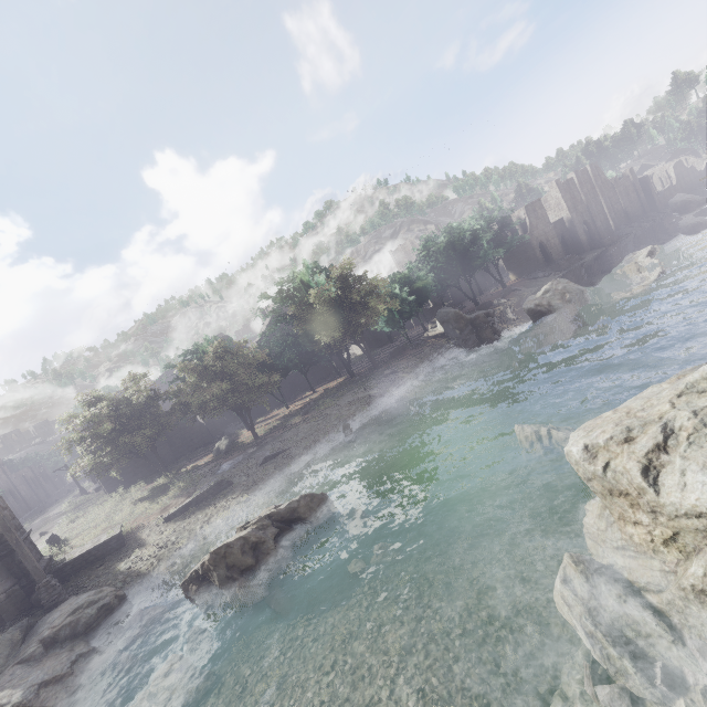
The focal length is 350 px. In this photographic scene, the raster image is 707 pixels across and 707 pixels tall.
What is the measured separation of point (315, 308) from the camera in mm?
33438

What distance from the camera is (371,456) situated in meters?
20.0

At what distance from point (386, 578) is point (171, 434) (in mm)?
31931

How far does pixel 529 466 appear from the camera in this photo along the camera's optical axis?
13.3 metres

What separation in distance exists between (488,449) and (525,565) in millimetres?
6743

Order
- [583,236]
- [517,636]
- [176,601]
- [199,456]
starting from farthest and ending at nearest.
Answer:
1. [583,236]
2. [199,456]
3. [176,601]
4. [517,636]

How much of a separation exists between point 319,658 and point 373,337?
159ft

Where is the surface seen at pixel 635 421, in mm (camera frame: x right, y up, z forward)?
(5848, -1408, 7324)

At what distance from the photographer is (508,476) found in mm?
13164

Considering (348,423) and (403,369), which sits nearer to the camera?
(348,423)

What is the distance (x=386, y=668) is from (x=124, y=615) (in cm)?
1206

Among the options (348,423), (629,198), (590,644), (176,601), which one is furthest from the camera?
(629,198)

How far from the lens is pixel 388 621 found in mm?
9281

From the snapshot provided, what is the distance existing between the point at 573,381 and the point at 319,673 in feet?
56.8

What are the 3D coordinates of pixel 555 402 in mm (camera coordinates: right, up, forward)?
(9980, -2434, 17500)

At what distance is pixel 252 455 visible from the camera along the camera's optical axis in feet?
81.8

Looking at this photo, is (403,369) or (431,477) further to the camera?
(403,369)

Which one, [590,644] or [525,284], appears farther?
[525,284]

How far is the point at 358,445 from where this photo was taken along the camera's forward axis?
2175 centimetres

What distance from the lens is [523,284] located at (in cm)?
5131

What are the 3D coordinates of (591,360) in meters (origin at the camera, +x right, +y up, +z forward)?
(13.67, -0.41, 20.30)

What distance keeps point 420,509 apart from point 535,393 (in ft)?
29.5

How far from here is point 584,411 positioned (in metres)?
15.5
